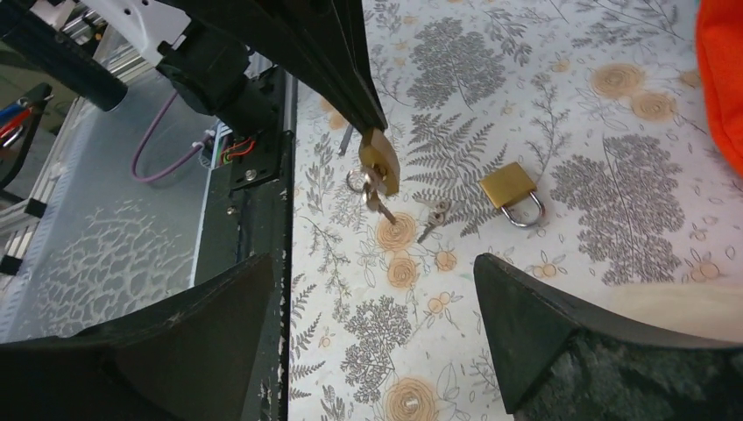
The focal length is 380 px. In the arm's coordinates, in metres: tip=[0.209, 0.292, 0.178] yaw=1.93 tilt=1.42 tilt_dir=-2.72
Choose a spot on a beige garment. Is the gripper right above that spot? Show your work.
Beige garment: pixel (695, 309)
Where the gripper would land: (464, 345)
Offset right in the image ≈ 0.131 m
Offset up in the image ≈ -0.003 m
Image right, in the arm's axes = (cos(yaw), sin(yaw)) = (cos(1.93), sin(1.93)) = (-0.352, 0.936)
Image up, in the arm's axes = (-sin(yaw), cos(yaw)) = (-0.936, -0.352)
Move = offset right × image right + offset up × image up = 0.131 × (-0.352, 0.936) + (-0.003) × (-0.936, -0.352) = (-0.043, 0.124) m
Target = tip + move = (0.209, 0.292) + (-0.043, 0.124) = (0.166, 0.416) m
Length of the move = √((-0.043)² + 0.124²) = 0.131 m
Lined up (within 0.02 m)? 0.131 ≥ 0.02, so no
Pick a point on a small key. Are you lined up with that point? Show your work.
Small key: pixel (437, 217)
Where the gripper would land: (464, 345)
Offset right in the image ≈ -0.010 m
Offset up in the image ≈ 0.112 m
Image right, in the arm's axes = (cos(yaw), sin(yaw)) = (cos(1.93), sin(1.93)) = (-0.352, 0.936)
Image up, in the arm's axes = (-sin(yaw), cos(yaw)) = (-0.936, -0.352)
Move = offset right × image right + offset up × image up = -0.010 × (-0.352, 0.936) + 0.112 × (-0.936, -0.352) = (-0.101, -0.049) m
Target = tip + move = (0.209, 0.292) + (-0.101, -0.049) = (0.108, 0.243) m
Length of the move = √((-0.101)² + (-0.049)²) = 0.112 m
Lined up (within 0.02 m)? 0.112 ≥ 0.02, so no
